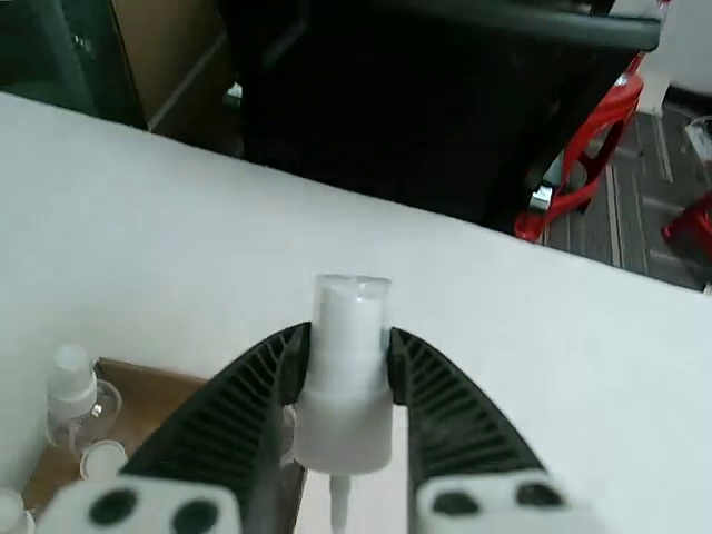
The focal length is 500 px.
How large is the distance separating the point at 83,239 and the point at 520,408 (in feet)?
1.277

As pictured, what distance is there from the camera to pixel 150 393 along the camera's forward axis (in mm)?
348

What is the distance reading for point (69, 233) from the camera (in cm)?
43.1

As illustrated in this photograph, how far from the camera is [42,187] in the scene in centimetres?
45.2

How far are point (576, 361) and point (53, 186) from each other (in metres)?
0.487

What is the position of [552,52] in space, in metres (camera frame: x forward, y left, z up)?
(0.464, -0.173, 0.198)

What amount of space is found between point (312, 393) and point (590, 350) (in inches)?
14.82

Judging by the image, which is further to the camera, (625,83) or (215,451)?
(625,83)

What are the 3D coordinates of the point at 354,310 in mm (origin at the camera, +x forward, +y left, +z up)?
(127, 3, -11)

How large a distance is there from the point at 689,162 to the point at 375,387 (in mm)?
1863

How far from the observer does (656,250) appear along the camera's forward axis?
4.570ft

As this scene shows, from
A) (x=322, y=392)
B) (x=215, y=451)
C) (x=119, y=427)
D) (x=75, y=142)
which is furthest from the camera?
(x=75, y=142)

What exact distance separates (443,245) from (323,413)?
0.368 m

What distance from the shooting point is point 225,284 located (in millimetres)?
426

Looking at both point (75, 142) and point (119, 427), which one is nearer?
point (119, 427)

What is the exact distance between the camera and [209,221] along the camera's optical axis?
457 millimetres

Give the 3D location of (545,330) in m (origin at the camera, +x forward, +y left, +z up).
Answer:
(0.444, -0.160, -0.056)

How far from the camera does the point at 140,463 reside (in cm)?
8.6

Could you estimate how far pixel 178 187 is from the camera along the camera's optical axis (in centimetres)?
47.2

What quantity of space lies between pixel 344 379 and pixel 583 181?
1.510 meters

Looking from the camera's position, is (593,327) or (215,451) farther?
(593,327)

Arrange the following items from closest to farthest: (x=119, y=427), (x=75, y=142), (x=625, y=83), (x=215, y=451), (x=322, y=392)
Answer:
1. (x=215, y=451)
2. (x=322, y=392)
3. (x=119, y=427)
4. (x=75, y=142)
5. (x=625, y=83)

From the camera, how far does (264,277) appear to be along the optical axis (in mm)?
435
